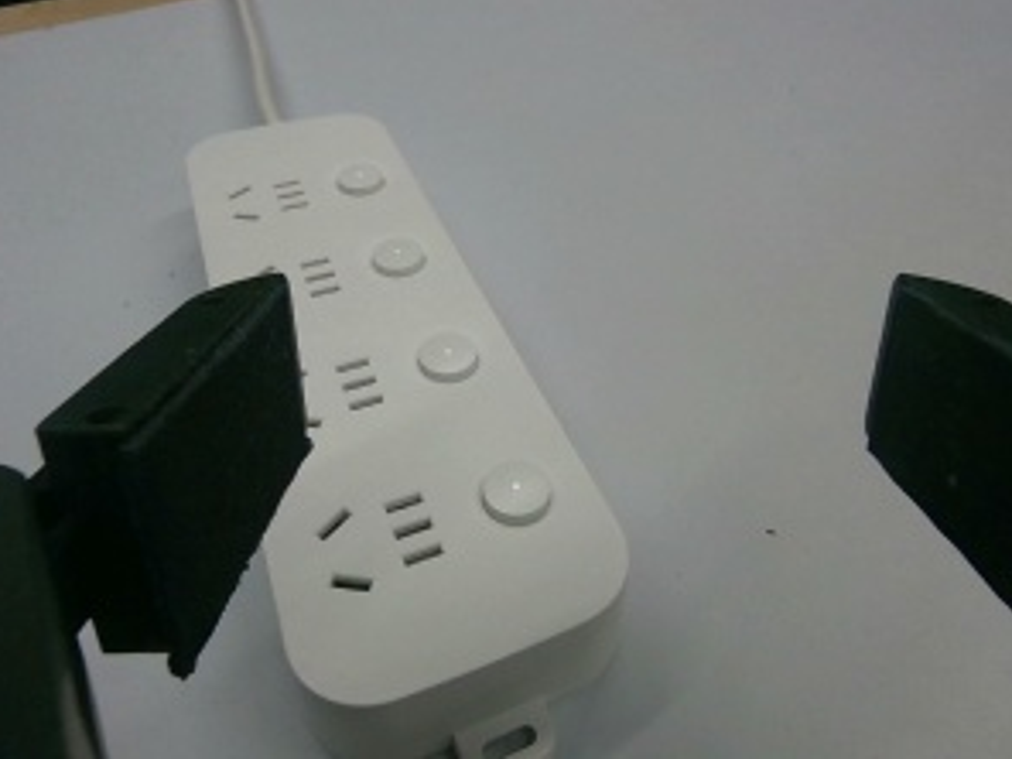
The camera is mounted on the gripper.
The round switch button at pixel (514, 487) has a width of 0.5in.
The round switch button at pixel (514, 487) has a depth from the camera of 6.1in.
